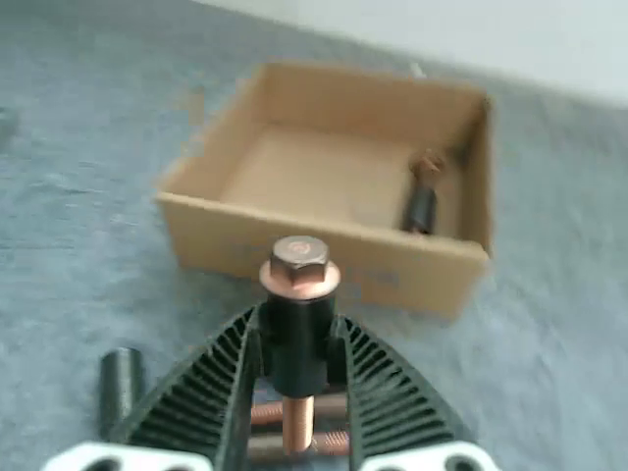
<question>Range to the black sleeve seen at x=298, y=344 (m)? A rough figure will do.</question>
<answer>~0.12 m.</answer>
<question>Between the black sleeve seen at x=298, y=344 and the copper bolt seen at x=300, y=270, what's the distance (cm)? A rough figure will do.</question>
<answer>~2 cm.</answer>
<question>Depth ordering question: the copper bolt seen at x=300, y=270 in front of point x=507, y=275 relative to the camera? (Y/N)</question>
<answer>Y.</answer>
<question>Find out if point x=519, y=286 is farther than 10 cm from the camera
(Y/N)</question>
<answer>Y.</answer>
